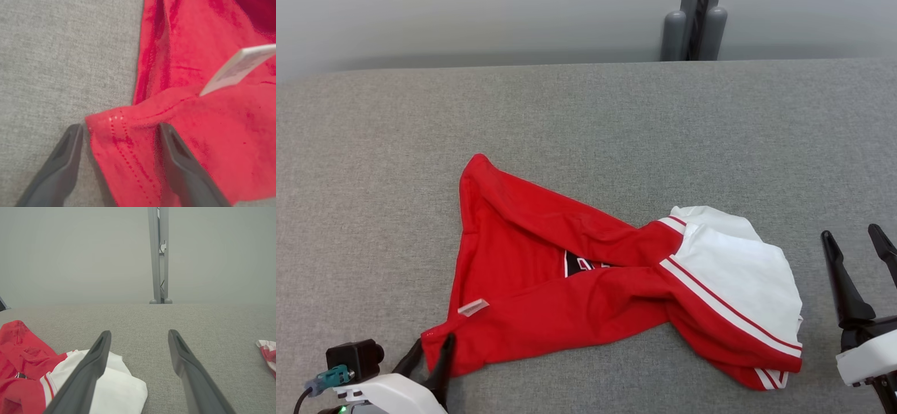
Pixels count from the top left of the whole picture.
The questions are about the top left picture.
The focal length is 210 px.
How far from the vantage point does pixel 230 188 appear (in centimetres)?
10.6

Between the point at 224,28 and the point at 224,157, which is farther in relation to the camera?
the point at 224,28

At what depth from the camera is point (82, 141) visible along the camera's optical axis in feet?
0.31

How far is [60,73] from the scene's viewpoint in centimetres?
11.4

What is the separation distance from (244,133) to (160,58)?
0.06 meters

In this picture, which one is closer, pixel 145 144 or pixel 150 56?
pixel 145 144

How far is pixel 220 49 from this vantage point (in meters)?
0.16

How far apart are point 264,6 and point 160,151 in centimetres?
14.5

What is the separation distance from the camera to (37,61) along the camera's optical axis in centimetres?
11.2

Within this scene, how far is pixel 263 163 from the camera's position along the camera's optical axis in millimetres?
114

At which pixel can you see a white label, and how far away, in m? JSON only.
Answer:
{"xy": [238, 66], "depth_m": 0.101}

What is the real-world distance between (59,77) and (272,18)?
16.7 cm

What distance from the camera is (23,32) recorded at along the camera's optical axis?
116 mm

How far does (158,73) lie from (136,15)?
4.9cm

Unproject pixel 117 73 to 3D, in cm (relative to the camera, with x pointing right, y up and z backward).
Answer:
(-1.2, 1.7, -12.6)

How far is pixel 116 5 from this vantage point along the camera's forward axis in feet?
0.48

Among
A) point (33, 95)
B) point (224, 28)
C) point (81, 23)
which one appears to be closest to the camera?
point (33, 95)

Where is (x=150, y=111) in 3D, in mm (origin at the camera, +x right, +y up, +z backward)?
(6, -4, -107)
